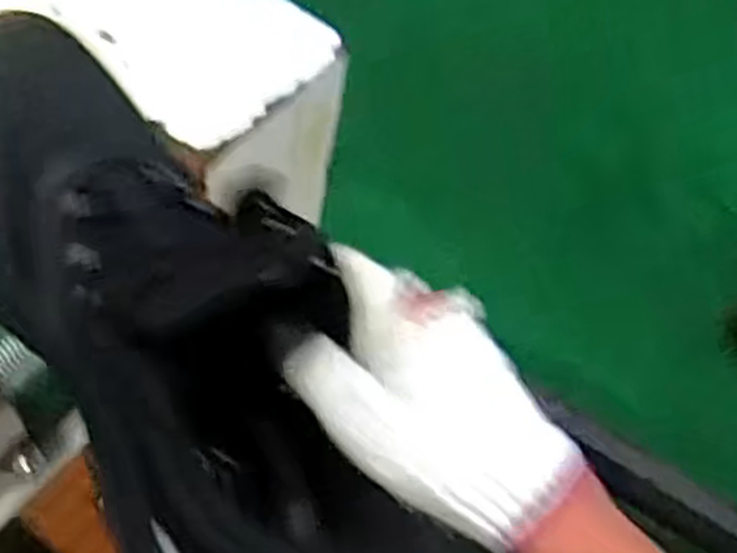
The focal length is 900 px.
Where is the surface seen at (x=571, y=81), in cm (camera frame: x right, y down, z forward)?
(45.6, -45.3, 231.3)

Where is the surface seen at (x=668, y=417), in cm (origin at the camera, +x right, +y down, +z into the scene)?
(64.7, 32.3, 217.7)

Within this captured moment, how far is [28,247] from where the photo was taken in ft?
1.170

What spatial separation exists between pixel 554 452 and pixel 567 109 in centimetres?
202.9

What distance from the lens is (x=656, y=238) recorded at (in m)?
2.225

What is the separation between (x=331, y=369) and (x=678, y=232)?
1.934 m

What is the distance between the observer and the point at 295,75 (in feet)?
1.911

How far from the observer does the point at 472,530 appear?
366 mm

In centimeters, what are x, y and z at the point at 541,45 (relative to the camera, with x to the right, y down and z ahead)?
(40.1, -56.1, 239.6)

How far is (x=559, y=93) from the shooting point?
2.332 metres

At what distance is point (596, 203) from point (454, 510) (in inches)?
79.51

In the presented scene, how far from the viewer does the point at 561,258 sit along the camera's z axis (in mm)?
2402

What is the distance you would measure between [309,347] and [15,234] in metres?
0.134

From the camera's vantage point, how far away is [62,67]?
40.4 centimetres

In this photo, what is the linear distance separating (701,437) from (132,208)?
6.425ft

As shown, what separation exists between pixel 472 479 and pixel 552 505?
0.031 m

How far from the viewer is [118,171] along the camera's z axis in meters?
0.381

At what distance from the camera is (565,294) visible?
239.9 cm
